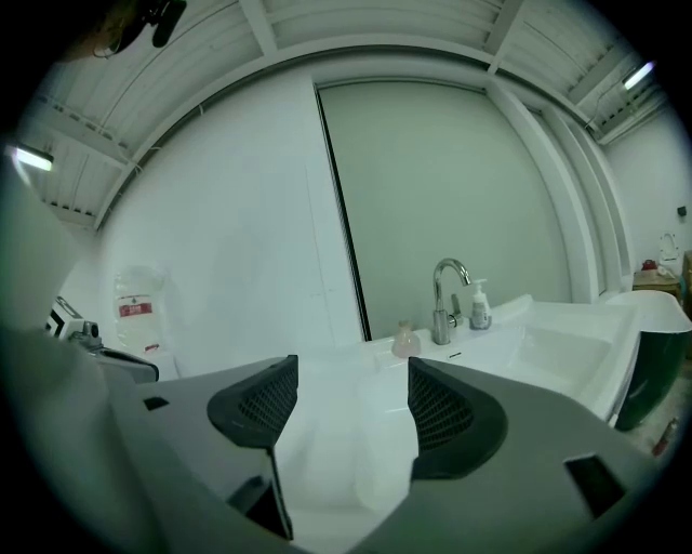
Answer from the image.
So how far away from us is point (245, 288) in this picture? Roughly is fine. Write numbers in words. fifty-eight centimetres
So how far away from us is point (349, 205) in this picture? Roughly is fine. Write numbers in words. seventy-two centimetres
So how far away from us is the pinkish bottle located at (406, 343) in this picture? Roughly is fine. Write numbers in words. forty-five centimetres
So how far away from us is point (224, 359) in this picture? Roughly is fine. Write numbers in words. fifty-eight centimetres
